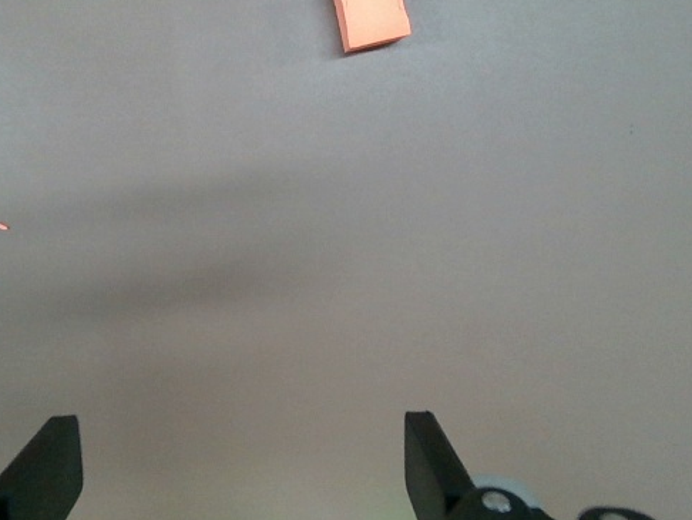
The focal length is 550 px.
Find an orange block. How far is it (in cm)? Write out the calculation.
Position in the image: (373, 7)
Edge pixels: (337, 16), (404, 2)
Apparent size = √((404 − 337)² + (16 − 2)²) = 68 px
Physical size ≈ 6.5 cm
Distance from the camera = focal length × physical size ÷ apparent size = 550 × 6.5 ÷ 68 = 52.6 cm
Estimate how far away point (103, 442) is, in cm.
69.5
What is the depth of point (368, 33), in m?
0.534
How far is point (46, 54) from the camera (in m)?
0.590
